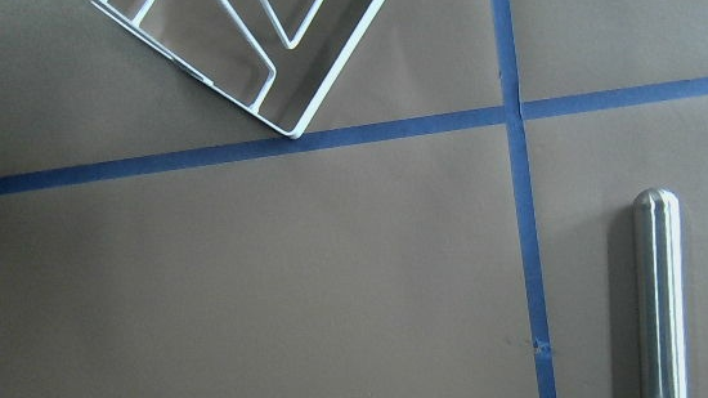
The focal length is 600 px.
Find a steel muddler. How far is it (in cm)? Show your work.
Position in the image: (661, 375)
Opposite edges: (642, 379), (688, 378)
Apparent size = sqrt((688 - 642)^2 + (379 - 378)^2) = 46 px
True size ≈ 2.4 cm
Distance from the camera = focal length * true size / apparent size = 600 * 2.4 / 46 = 31.3 cm
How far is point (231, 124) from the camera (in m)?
0.331
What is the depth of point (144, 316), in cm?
33.9
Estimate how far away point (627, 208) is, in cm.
33.5
